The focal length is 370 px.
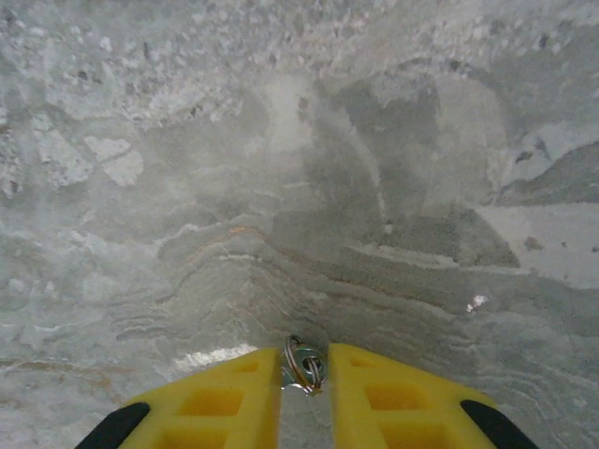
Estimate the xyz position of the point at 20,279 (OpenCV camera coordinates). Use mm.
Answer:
(-85, 16, 109)

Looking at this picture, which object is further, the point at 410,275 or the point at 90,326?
the point at 90,326

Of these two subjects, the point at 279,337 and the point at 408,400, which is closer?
the point at 408,400

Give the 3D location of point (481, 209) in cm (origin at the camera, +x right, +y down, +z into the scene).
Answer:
(4.1, -0.4, 8.3)

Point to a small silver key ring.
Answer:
(305,365)

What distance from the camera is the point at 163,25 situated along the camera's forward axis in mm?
84

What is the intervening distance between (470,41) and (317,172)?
42mm

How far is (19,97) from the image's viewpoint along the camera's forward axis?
0.10 m

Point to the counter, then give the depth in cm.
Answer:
(280, 186), 8.9 cm

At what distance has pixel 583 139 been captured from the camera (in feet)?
0.25

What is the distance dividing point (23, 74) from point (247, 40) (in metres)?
0.06

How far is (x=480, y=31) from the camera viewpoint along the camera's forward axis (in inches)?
2.92

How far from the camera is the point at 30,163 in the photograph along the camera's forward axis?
3.91 inches

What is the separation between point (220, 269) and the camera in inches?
3.83

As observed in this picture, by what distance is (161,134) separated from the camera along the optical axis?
91 mm

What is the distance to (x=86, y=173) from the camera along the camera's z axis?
0.319ft

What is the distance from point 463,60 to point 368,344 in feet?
0.23

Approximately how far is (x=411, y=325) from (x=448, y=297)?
1.2cm
